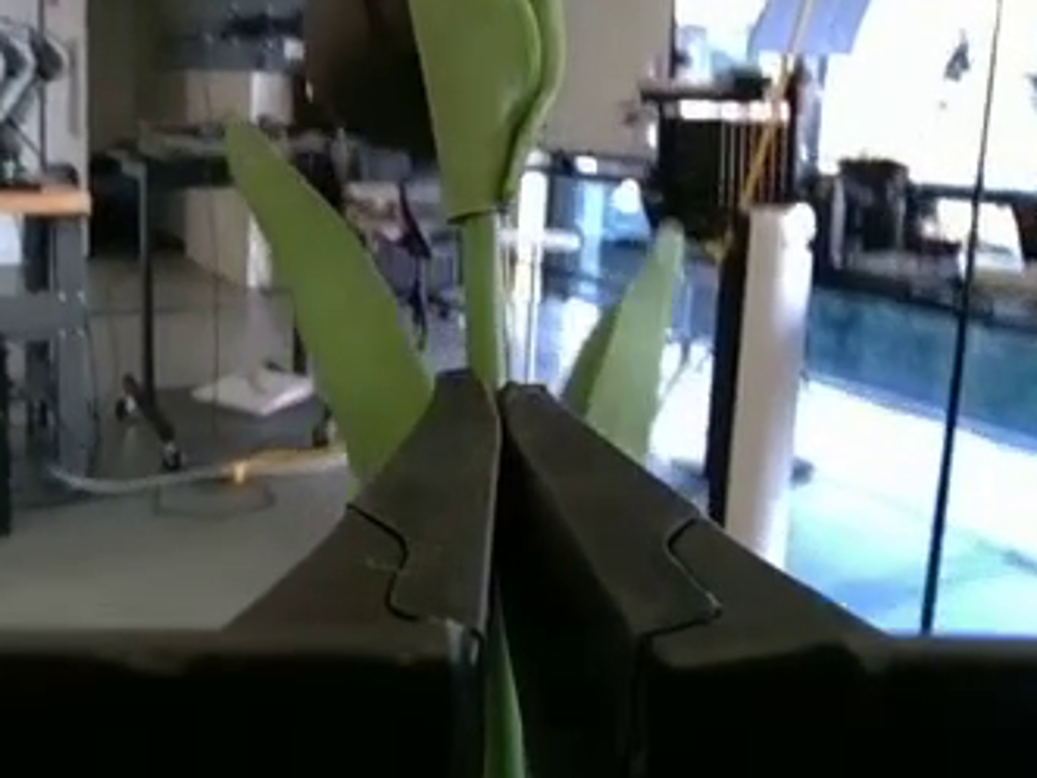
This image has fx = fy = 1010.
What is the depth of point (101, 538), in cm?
261.8
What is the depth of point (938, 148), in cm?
333.9
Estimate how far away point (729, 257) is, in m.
2.210
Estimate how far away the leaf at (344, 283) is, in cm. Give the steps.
Physical size ≈ 1.2 cm
Endpoints: (295, 305), (375, 270)
Apparent size = √((375 - 295)² + (305 - 270)²) = 87 px
Depth = focal length · physical size / apparent size = 1010 · 1.2 / 87 = 13.9 cm
